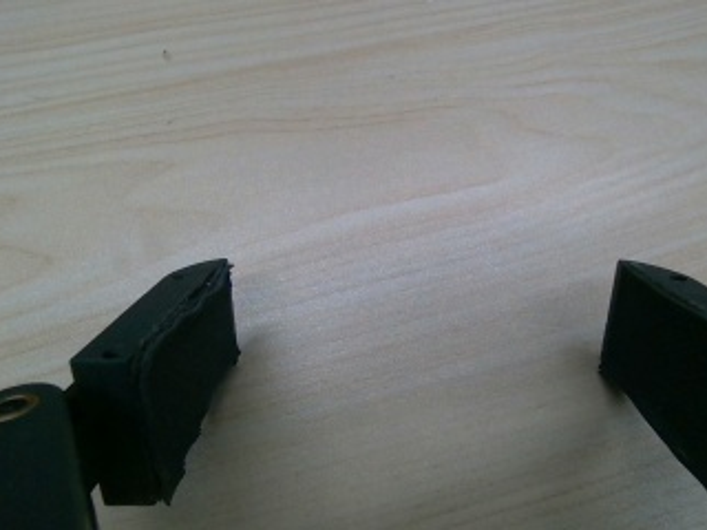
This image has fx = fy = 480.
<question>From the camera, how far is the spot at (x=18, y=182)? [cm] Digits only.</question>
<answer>13.2</answer>
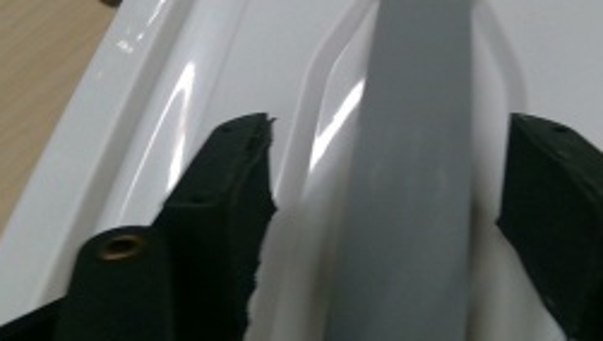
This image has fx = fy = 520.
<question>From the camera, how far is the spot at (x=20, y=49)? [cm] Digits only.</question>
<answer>34.0</answer>
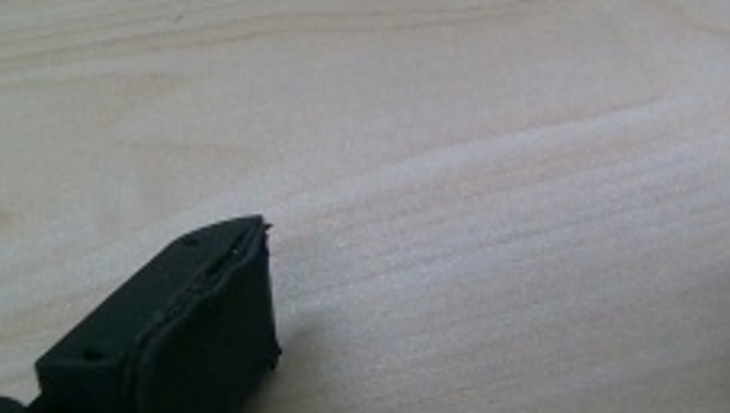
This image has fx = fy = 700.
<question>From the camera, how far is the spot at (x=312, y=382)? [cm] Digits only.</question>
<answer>10.5</answer>
